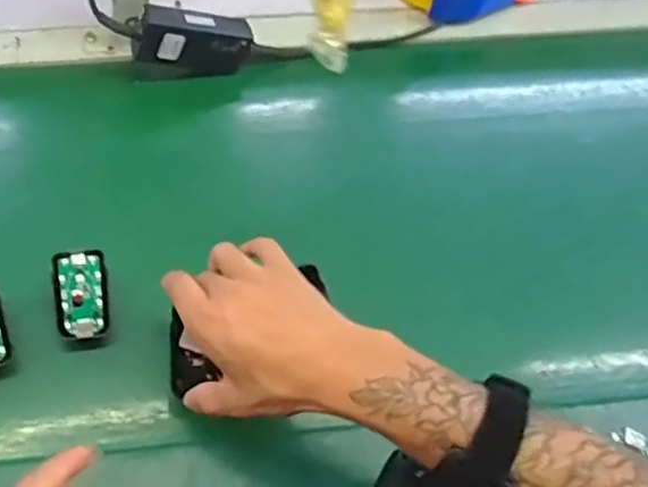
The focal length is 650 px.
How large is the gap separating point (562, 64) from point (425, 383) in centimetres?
81.8

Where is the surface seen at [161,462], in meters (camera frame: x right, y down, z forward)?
(-0.120, 0.160, 0.466)

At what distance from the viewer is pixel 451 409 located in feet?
1.222

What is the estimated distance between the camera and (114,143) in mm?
674

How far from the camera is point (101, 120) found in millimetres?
662

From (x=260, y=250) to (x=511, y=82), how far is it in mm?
759

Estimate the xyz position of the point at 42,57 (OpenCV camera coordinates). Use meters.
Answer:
(-0.296, -0.197, 0.629)

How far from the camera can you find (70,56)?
0.636 meters

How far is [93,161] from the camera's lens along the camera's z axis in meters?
0.669

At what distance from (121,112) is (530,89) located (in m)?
0.678

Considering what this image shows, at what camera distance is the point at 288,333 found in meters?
0.391

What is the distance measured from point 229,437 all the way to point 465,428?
187mm

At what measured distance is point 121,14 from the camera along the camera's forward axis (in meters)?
0.614

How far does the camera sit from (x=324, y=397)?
1.248ft

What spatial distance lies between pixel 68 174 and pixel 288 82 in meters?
0.262

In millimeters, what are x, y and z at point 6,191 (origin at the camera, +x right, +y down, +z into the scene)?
(-336, -54, 631)

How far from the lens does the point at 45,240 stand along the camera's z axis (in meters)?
0.663
